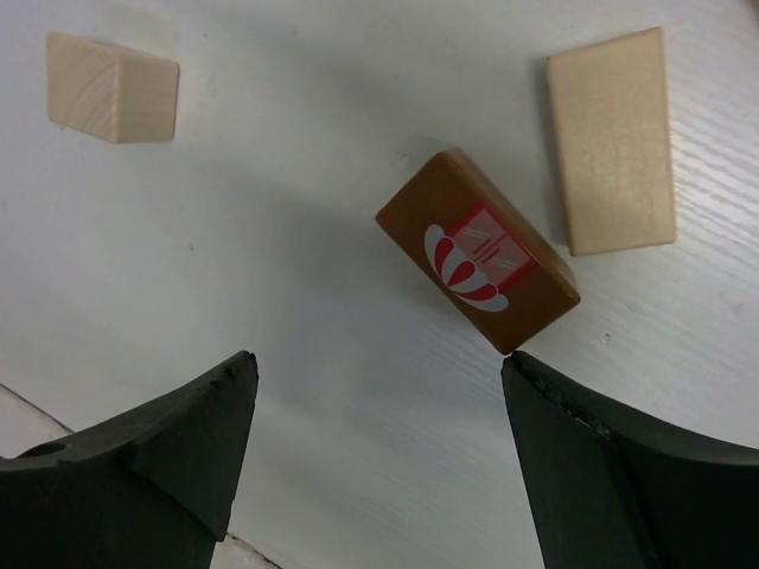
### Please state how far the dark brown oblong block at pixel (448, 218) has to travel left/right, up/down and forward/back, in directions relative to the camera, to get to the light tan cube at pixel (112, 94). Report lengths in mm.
left 108 millimeters / up 44 millimeters / forward 19 millimeters

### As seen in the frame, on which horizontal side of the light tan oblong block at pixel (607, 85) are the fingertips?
left

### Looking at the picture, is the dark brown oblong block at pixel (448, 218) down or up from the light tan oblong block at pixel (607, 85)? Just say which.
down

